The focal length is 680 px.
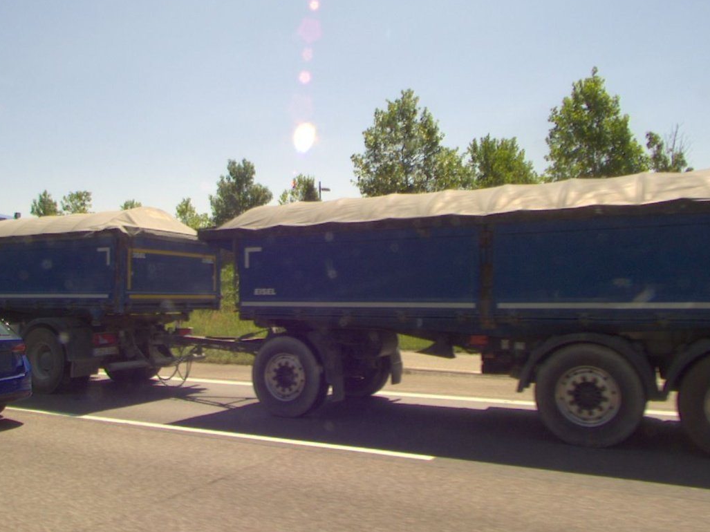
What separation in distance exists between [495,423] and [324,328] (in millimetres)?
2374

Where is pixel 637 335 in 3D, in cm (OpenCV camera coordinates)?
(288, 69, 738)

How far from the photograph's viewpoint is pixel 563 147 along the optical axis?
35.8m

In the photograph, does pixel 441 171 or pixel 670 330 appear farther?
pixel 441 171

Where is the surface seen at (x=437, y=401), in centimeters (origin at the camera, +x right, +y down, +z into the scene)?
(119, 191, 1008)

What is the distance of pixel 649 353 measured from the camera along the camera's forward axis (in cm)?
719

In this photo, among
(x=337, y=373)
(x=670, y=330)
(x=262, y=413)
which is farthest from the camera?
(x=262, y=413)

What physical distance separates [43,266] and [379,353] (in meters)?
5.69

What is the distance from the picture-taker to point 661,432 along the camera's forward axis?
810 centimetres

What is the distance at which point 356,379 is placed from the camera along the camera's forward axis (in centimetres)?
1057

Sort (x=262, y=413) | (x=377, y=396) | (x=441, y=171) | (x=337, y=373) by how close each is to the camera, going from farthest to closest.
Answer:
(x=441, y=171) > (x=377, y=396) > (x=262, y=413) > (x=337, y=373)

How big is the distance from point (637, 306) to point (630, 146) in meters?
31.5

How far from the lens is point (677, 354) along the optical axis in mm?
7200

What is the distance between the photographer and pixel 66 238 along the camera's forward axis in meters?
10.2

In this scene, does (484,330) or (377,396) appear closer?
(484,330)

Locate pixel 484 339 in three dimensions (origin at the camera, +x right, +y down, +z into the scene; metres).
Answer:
(1.46, 0.82, 7.98)

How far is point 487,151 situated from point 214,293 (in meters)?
40.2

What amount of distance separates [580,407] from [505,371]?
2.17 meters

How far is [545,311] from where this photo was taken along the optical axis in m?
7.23

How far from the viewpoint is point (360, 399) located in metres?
10.3

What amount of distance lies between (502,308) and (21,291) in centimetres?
776

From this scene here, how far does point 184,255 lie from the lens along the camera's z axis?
11108 mm

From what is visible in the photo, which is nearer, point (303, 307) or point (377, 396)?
point (303, 307)
